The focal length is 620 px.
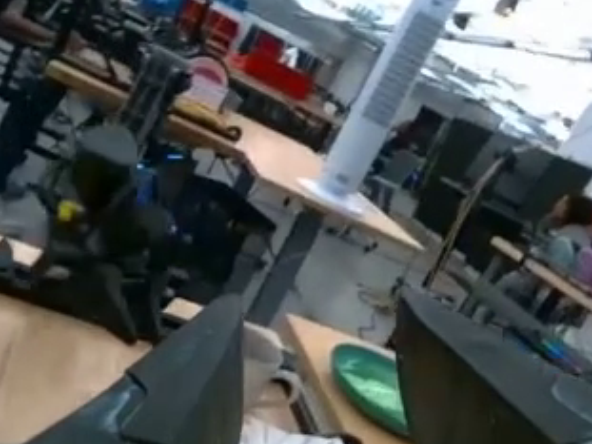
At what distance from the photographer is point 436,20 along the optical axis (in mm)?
2460

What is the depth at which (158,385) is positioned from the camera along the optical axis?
0.07 meters

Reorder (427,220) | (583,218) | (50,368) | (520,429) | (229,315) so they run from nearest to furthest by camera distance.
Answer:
1. (520,429)
2. (229,315)
3. (50,368)
4. (583,218)
5. (427,220)

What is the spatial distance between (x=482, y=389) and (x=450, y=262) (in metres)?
4.78

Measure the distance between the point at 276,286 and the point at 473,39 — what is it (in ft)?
12.98

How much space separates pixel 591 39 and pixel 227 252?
13.974 ft

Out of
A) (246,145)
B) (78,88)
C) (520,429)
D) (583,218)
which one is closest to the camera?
(520,429)

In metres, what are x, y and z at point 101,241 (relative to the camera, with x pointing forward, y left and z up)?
(0.624, 0.201, -0.020)

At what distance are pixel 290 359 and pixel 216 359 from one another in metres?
1.02

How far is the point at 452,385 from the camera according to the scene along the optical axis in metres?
0.08

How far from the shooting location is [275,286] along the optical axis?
3077 millimetres

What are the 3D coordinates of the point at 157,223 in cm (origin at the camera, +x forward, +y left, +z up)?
(63.7, 14.6, -0.2)

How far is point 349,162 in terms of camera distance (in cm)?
260.5

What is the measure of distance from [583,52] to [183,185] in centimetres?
413.3

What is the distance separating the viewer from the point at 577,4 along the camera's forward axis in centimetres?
570.5

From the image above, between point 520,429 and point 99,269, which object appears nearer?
point 520,429

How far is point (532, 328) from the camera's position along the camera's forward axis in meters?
3.80

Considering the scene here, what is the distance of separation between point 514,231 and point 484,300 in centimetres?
71.6

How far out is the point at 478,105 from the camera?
5.90 meters

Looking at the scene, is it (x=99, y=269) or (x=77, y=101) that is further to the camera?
(x=77, y=101)

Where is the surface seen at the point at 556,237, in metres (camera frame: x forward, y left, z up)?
(3.961, -1.621, -0.098)

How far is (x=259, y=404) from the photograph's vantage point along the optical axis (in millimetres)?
876

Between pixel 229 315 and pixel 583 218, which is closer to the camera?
pixel 229 315
